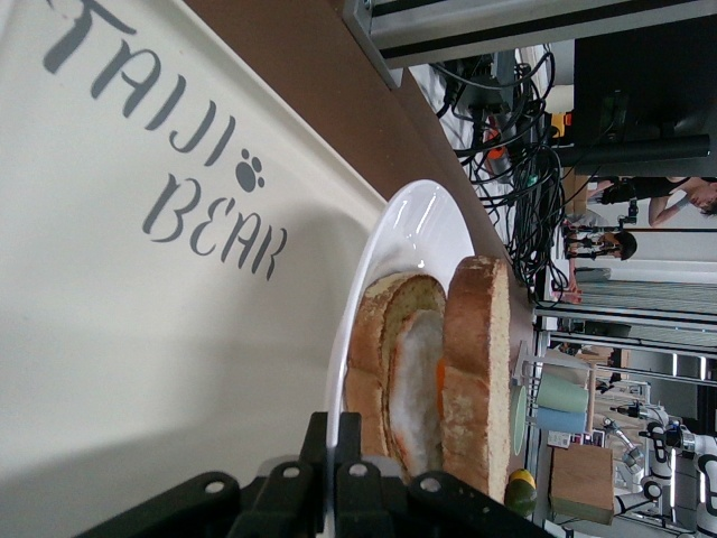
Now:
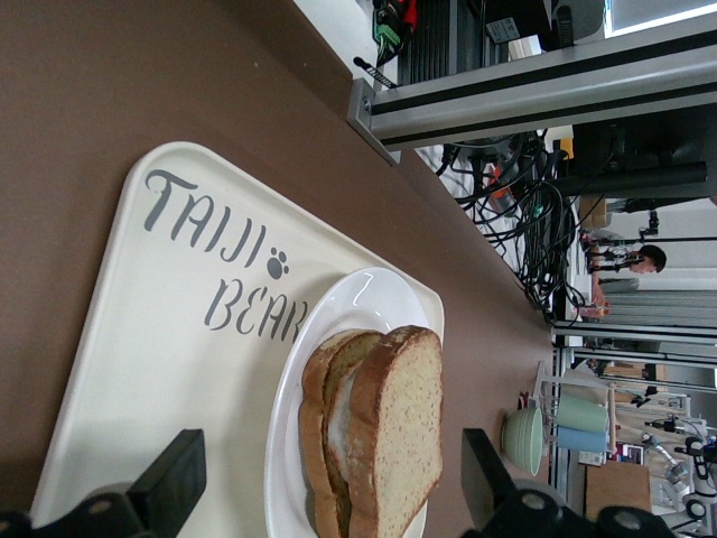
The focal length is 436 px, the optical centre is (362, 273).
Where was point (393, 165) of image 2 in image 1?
[393, 89]
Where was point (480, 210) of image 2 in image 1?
[476, 169]
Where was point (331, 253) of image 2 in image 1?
[317, 175]
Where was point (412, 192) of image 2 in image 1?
[411, 128]
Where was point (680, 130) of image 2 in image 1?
[686, 99]
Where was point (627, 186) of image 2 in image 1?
[625, 158]
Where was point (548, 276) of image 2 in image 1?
[534, 253]
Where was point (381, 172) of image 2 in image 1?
[379, 93]
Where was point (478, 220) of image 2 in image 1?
[474, 180]
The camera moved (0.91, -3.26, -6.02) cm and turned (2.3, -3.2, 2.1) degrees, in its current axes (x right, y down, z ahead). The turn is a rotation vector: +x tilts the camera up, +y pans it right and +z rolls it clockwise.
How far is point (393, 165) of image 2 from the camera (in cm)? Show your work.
In image 1: (393, 89)
Lens distortion: small
Corrected for the turn = (393, 89) rotated by (-2.3, 3.2, -2.1) degrees = (411, 107)
Parallax in y = 107 - 165 = -58 px
Pixels from centre = 107 - 273 = -166 px
Depth = (focal length × move down - pixels from centre × move ahead) / parallax = (436 × (-3.26) - (-166) × (-6.02)) / (-58) = (-1421.36 - 999.32) / (-58) = -2420.68 / (-58) = 41.7 cm
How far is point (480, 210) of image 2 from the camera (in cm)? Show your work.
In image 1: (476, 169)
Lens distortion: small
Corrected for the turn = (476, 169) rotated by (-2.3, 3.2, -2.1) degrees = (498, 181)
Parallax in y = 181 - 210 = -29 px
Pixels from centre = 181 - 273 = -92 px
Depth = (focal length × move down - pixels from centre × move ahead) / parallax = (436 × (-3.26) - (-92) × (-6.02)) / (-29) = (-1421.36 - 553.84) / (-29) = -1975.2 / (-29) = 68.1 cm
